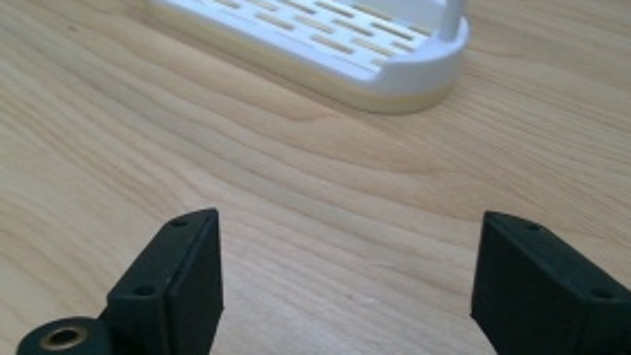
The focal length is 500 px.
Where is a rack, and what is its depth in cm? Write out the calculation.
Pixel: (317, 26)
Endpoints: (194, 35), (468, 35)
Size in pixels = 468 - 194 = 274 px
Physical size: about 12.4 cm
Distance from the camera = focal length * physical size / size in pixels = 500 * 12.4 / 274 = 22.6 cm
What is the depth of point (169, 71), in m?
0.22
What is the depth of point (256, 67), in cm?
22.4
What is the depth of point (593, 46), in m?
0.25
